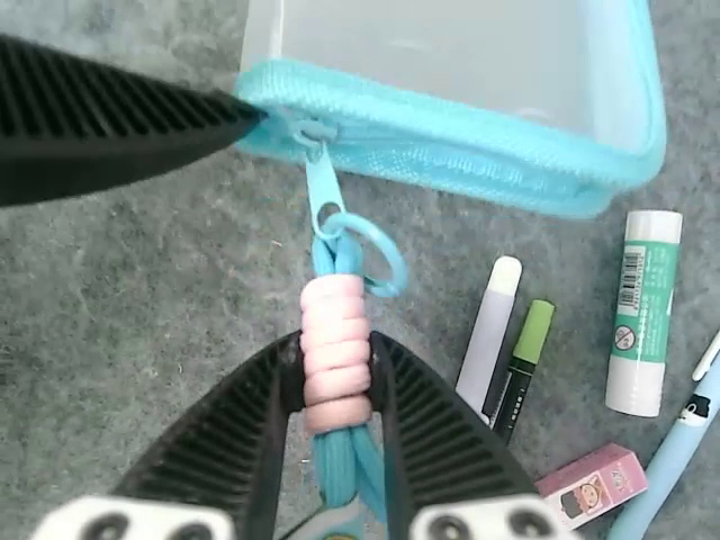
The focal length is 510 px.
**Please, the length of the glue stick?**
3.2 inches

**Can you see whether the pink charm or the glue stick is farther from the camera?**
the glue stick

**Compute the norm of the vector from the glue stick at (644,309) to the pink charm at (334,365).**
5.6 inches

